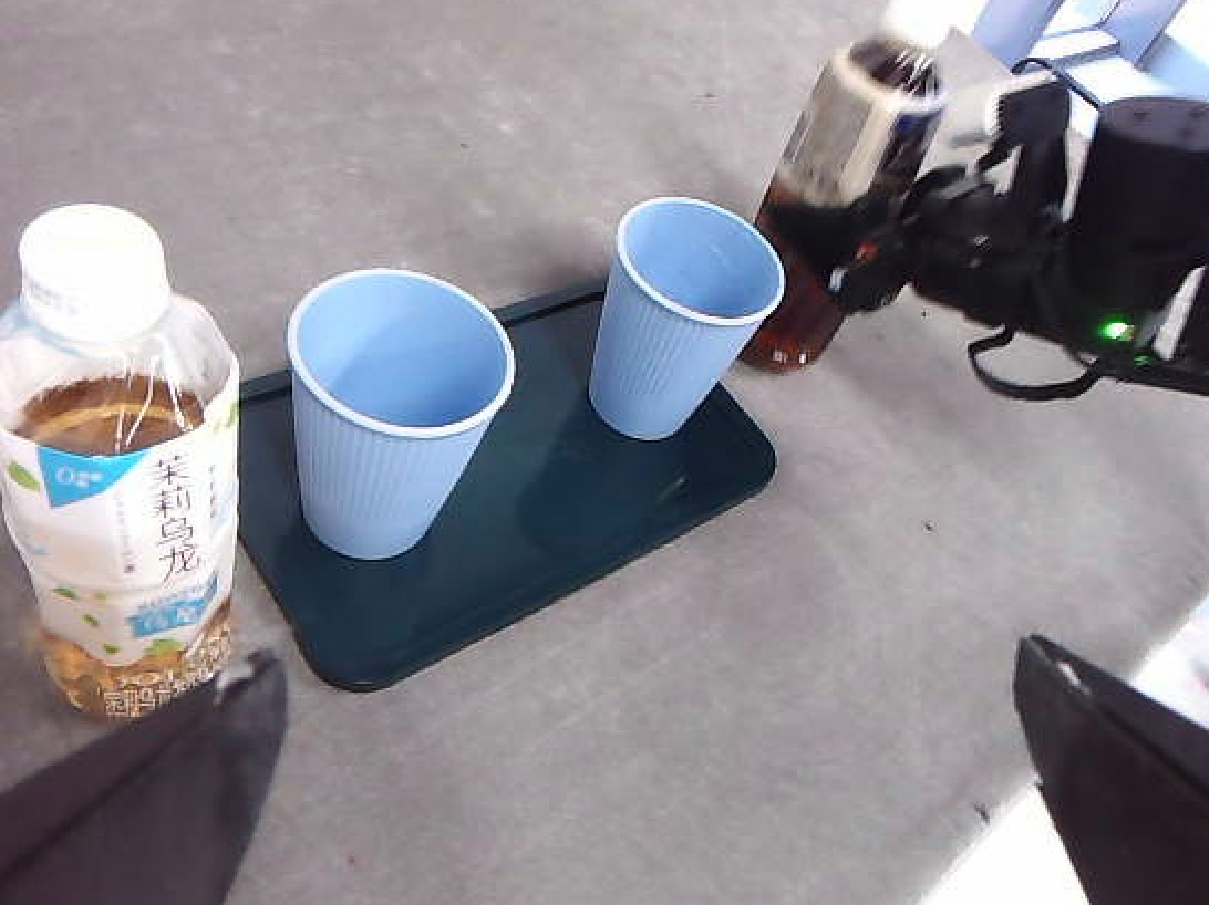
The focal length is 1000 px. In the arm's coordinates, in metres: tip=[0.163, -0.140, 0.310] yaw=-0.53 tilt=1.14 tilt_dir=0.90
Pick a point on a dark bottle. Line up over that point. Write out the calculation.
Dark bottle: at (838, 189)
Going straight down, the gripper lands: below the image
Offset right in the image ≈ 0.139 m
Offset up in the image ≈ 0.374 m
Image right, in the arm's axes = (cos(yaw), sin(yaw)) = (cos(-0.53), sin(-0.53)) = (0.863, -0.506)
Image up, in the arm's axes = (-sin(yaw), cos(yaw)) = (0.506, 0.863)
Move = offset right * image right + offset up * image up = 0.139 * (0.863, -0.506) + 0.374 * (0.506, 0.863) = (0.309, 0.252) m
Goal = tip + move = (0.163, -0.140) + (0.309, 0.252) = (0.472, 0.112) m
Length of the move = sqrt(0.309^2 + 0.252^2) = 0.399 m
Lined up to begin with (within 0.02 m)? 0.399 >= 0.02, so no
